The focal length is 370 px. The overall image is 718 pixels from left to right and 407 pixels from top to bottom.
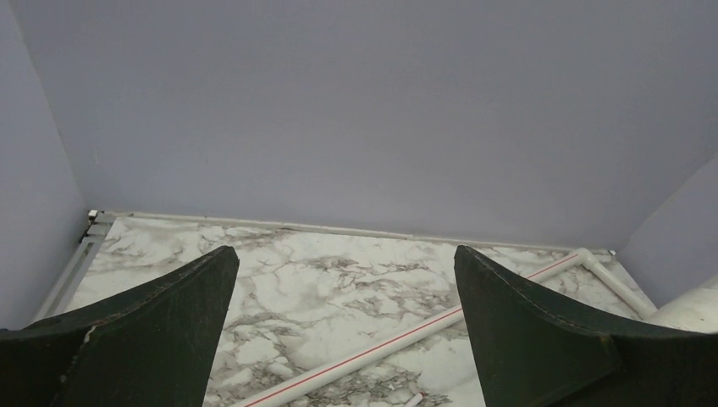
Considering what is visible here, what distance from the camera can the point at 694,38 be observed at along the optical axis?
55.0 centimetres

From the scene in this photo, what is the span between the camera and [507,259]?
80.3 centimetres

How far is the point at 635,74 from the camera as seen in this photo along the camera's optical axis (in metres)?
0.581

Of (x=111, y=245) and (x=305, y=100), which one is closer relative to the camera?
(x=305, y=100)

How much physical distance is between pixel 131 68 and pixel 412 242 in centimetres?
57.0

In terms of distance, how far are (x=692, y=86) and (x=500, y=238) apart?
1.413ft

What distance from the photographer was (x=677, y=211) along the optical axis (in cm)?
80.1

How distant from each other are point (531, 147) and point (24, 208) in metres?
0.794

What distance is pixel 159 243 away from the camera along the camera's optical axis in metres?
0.625

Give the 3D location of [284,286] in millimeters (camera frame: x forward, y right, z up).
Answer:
(618, -131, -132)

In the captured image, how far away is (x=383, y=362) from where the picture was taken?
21.86 inches

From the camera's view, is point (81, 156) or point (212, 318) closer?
point (212, 318)

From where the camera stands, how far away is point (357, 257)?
2.317ft

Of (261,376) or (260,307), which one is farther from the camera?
(260,307)

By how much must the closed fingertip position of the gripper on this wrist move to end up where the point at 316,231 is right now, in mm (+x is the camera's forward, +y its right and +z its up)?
(582, -85, -29)

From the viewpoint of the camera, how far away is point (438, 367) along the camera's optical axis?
0.569 m

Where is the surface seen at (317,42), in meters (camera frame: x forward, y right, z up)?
(0.502, -0.061, 0.226)

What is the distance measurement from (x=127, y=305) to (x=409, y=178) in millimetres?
624

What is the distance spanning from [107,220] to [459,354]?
2.132 ft

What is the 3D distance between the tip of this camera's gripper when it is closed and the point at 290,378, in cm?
42.8

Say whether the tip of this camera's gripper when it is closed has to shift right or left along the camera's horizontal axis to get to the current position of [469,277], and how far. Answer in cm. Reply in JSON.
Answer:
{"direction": "right", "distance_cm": 4.6}

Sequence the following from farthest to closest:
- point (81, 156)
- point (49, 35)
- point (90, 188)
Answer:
1. point (90, 188)
2. point (81, 156)
3. point (49, 35)

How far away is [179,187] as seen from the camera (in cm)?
65.2

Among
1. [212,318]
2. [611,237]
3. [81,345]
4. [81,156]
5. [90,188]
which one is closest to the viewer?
[81,345]

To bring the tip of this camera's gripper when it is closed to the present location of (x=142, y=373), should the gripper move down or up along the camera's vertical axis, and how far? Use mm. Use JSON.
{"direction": "down", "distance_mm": 19}

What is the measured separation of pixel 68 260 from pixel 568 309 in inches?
28.87

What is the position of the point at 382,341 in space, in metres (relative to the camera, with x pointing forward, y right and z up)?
(0.577, 0.031, -0.210)
